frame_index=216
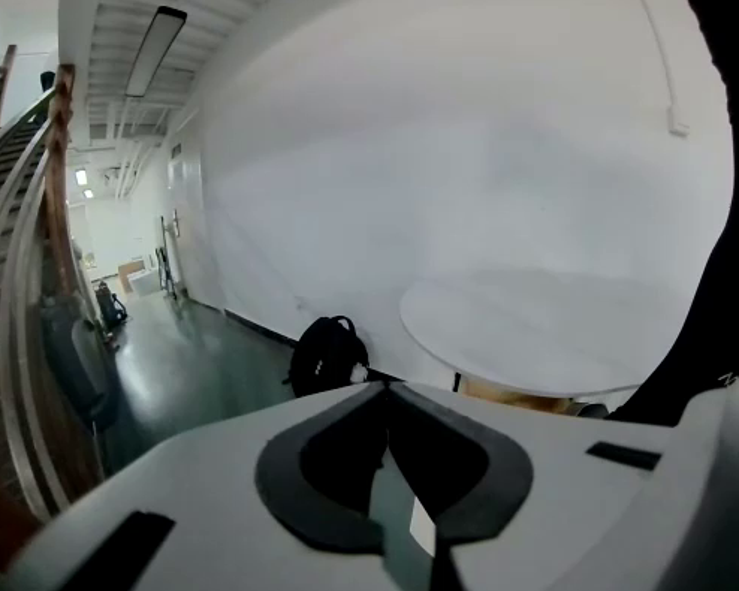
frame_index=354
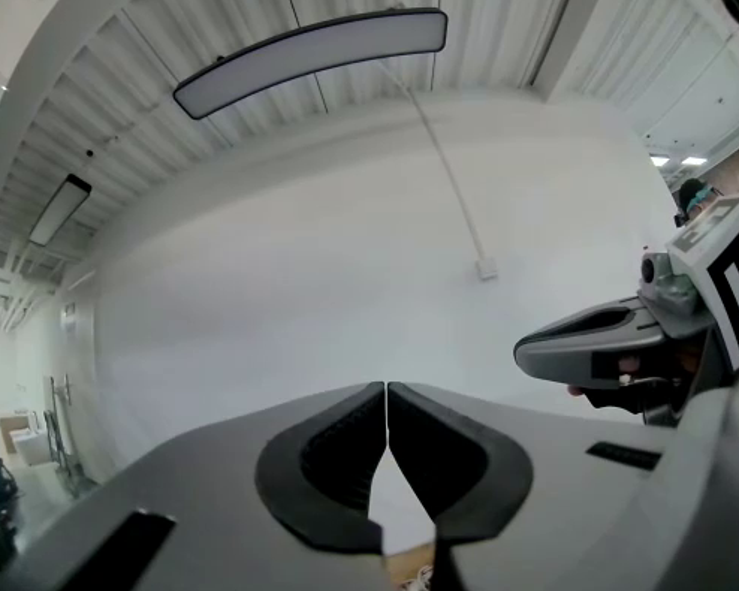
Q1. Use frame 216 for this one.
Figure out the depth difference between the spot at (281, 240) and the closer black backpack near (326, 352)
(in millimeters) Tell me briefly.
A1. Approximately 333 mm.

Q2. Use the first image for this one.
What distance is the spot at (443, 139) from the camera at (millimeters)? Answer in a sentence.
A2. It's roughly 668 mm from the lens.

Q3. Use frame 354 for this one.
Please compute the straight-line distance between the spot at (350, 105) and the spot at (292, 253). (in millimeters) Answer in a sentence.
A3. They're about 1032 mm apart.

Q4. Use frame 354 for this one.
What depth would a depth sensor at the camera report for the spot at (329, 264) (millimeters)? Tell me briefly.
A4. 1028 mm.

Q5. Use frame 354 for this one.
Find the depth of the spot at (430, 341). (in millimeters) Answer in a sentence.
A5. I'd estimate 923 mm.

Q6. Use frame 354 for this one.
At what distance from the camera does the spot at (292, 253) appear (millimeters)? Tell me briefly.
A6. Close to 1062 mm.

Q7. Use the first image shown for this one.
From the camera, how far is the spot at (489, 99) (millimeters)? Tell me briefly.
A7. Around 529 mm.

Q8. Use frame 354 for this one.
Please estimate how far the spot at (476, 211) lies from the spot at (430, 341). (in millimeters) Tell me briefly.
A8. Just about 650 mm.

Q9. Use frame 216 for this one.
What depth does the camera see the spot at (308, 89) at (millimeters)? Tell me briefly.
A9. Depth: 847 mm.

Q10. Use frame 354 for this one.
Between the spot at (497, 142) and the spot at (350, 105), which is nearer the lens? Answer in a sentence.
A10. Pretty sure it's the spot at (497, 142).

